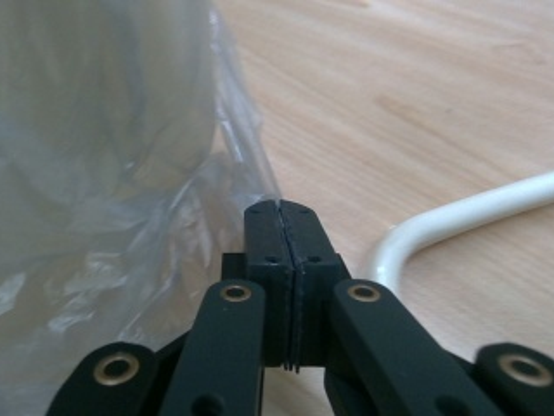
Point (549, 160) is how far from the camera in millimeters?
154
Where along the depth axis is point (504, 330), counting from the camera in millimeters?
125
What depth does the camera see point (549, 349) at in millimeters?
123
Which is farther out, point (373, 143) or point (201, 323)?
point (373, 143)
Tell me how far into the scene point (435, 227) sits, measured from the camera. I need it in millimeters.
128
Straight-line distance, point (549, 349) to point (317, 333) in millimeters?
87
